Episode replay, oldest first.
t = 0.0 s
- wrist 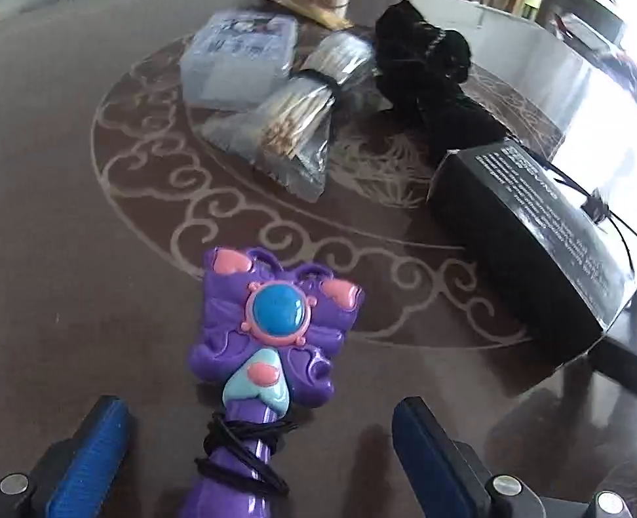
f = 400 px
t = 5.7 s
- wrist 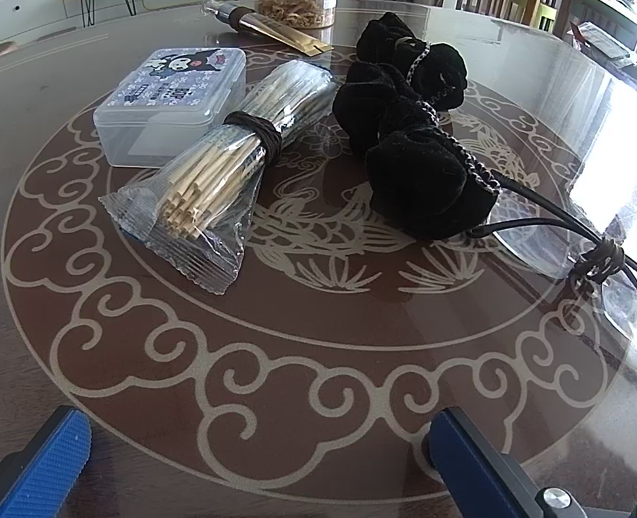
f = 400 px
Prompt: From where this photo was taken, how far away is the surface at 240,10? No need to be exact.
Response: about 13 inches

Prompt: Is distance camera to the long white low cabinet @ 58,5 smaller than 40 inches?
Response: no

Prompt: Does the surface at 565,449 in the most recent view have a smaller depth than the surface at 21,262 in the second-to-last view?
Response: yes

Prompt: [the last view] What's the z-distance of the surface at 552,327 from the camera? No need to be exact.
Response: about 6 inches

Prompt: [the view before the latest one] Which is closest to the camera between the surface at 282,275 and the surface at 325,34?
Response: the surface at 282,275

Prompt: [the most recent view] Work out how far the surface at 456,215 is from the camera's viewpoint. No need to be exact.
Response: about 6 inches

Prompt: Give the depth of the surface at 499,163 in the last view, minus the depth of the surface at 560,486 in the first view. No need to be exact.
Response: 4 inches

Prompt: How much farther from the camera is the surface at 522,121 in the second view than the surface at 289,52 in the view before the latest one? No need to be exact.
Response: 2 inches

